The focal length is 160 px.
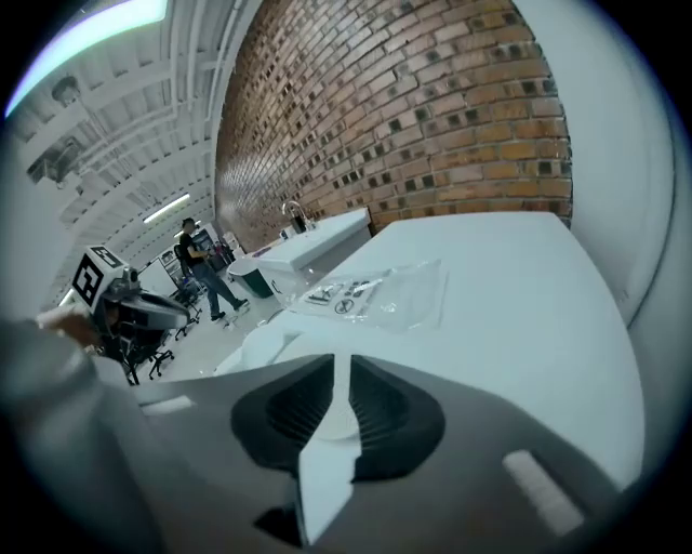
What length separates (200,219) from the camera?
13.204 ft

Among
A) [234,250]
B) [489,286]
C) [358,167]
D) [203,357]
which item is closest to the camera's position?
[489,286]

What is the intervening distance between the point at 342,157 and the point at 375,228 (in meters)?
0.410

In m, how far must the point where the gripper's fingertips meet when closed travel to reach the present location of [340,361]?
0.122

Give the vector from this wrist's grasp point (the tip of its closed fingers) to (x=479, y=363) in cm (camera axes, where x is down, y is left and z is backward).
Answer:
(4.5, -15.6, -2.7)

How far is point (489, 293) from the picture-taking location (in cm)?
19.9

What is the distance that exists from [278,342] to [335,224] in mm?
698

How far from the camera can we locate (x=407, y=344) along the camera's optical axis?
19.6 centimetres

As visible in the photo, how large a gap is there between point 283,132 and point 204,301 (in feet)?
14.976

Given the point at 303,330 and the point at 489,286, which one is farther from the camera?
the point at 303,330

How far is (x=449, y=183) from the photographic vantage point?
0.488 meters

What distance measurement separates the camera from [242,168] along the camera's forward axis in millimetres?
1490

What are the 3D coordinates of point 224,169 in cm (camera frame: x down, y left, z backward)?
(-160.7, 183.5, -191.5)

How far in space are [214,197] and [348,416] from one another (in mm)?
5285

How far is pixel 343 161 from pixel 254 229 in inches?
86.49

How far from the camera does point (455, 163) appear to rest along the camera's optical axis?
1.419ft

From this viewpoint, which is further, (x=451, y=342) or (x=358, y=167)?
(x=358, y=167)

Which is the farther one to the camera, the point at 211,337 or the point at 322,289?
the point at 211,337

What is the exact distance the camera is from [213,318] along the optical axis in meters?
2.338

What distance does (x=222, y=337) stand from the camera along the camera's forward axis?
189.7cm

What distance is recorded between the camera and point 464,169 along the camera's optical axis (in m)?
0.423

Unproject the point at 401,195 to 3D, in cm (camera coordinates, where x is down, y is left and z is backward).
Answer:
(-34.1, -25.3, -64.7)

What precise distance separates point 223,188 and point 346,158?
3.120m

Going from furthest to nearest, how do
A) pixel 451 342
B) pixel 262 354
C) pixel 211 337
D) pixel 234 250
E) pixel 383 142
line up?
pixel 234 250, pixel 211 337, pixel 383 142, pixel 262 354, pixel 451 342

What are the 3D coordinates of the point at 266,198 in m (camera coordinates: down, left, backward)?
(-0.778, 0.798, -1.508)

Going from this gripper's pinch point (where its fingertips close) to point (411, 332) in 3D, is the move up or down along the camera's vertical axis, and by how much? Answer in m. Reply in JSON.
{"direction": "down", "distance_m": 0.029}

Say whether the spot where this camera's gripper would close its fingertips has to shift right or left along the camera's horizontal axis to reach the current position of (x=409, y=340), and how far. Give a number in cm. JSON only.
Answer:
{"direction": "right", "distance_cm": 9.5}
